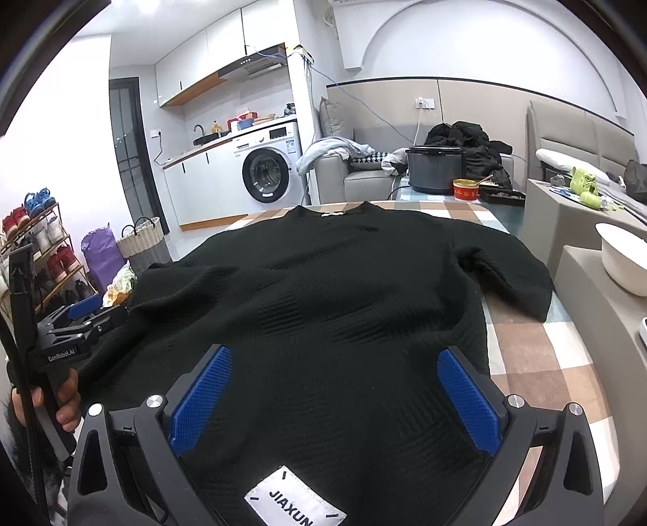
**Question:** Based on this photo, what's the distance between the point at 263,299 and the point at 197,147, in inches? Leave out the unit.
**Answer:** 132.4

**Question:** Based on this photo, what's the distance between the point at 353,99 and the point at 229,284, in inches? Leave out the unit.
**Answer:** 107.1

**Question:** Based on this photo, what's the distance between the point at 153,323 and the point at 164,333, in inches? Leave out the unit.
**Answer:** 1.3

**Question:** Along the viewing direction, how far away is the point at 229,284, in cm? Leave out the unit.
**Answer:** 33.5

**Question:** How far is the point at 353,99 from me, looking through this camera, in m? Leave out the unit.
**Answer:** 2.166

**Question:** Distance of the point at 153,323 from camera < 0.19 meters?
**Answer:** No

